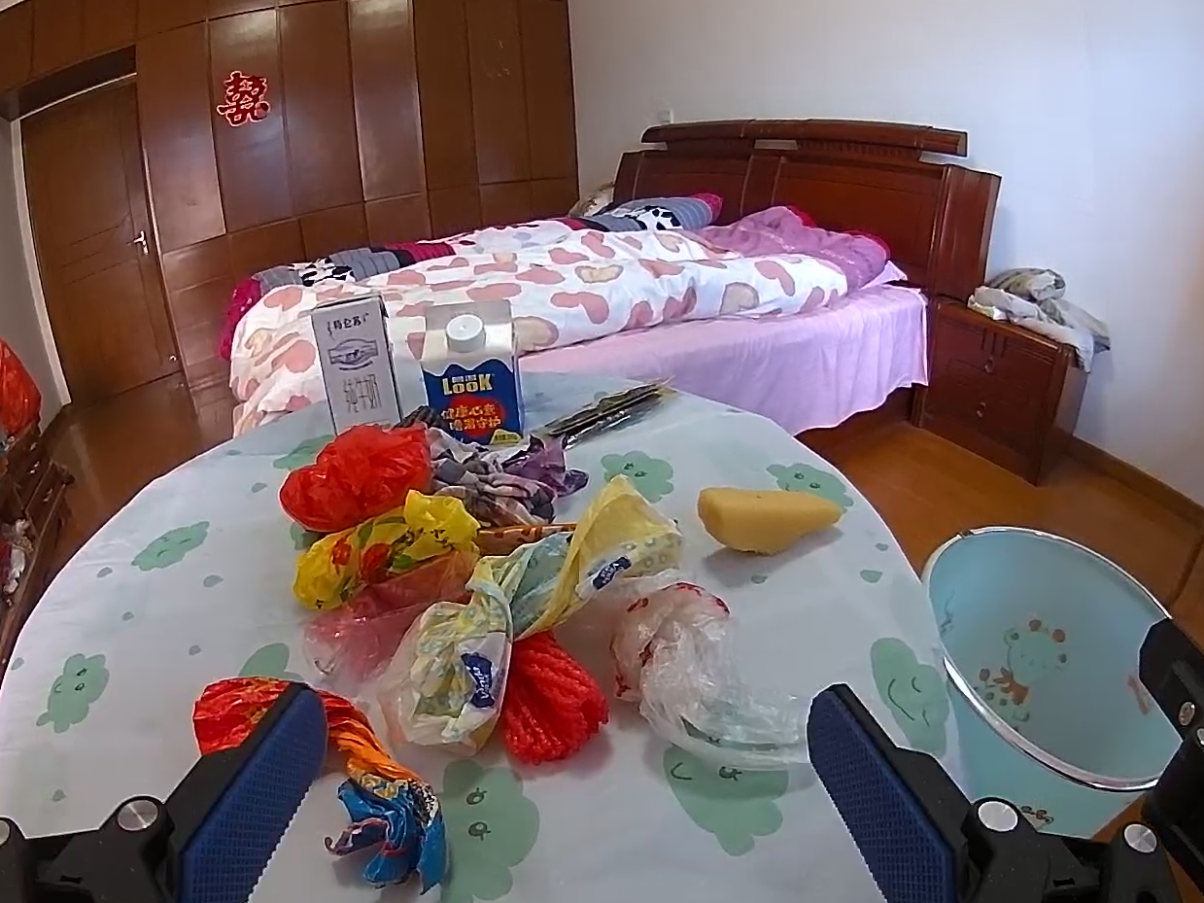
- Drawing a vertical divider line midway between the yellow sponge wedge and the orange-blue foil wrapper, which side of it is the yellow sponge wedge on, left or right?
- right
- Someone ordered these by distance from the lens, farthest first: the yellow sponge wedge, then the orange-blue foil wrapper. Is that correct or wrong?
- correct
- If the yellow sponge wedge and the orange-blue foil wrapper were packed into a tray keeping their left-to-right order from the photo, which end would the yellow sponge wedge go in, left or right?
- right
